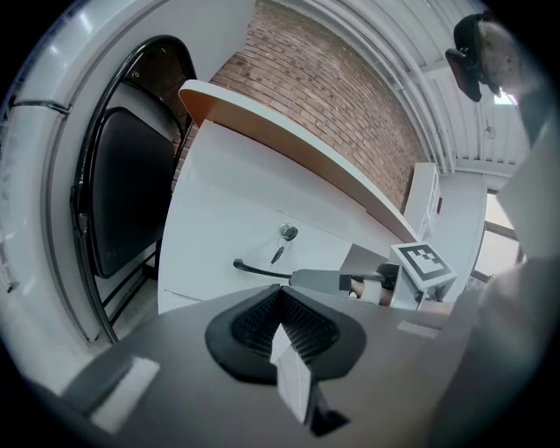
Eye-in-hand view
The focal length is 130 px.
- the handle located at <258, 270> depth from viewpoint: 7.6 inches
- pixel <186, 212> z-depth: 6.1 inches
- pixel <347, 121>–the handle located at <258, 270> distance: 47.1 inches
